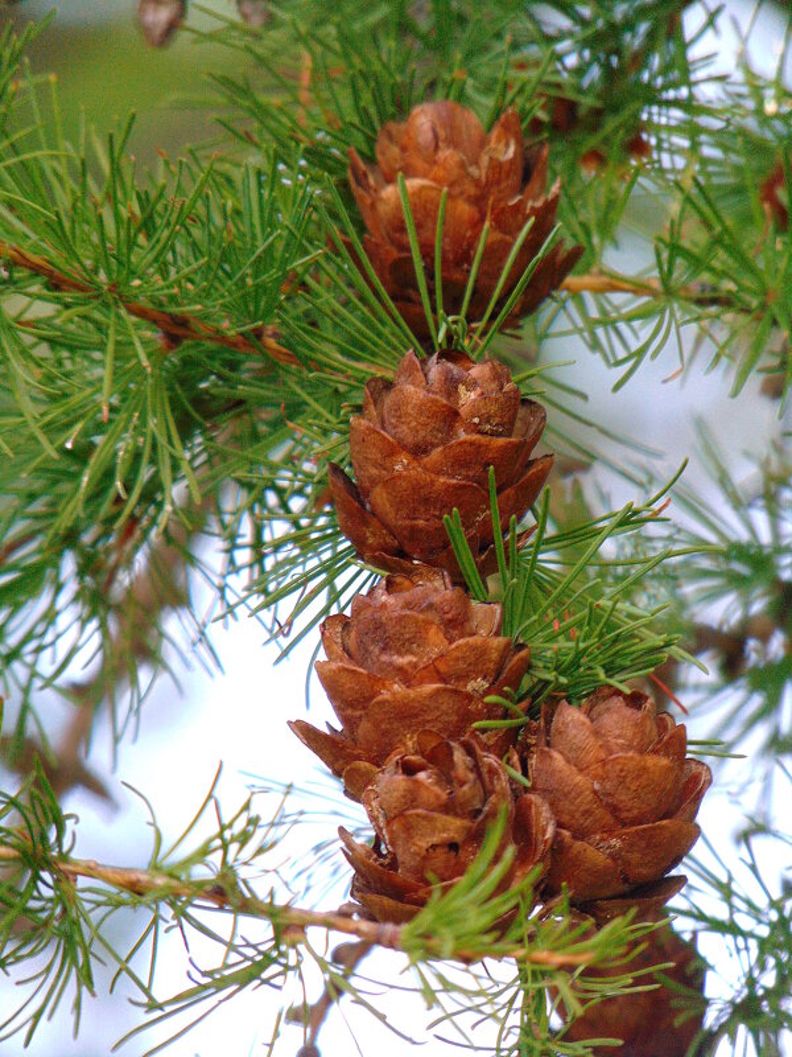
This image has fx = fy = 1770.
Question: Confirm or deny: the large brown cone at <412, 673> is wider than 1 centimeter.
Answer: yep

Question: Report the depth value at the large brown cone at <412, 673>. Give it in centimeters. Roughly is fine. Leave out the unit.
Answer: 20

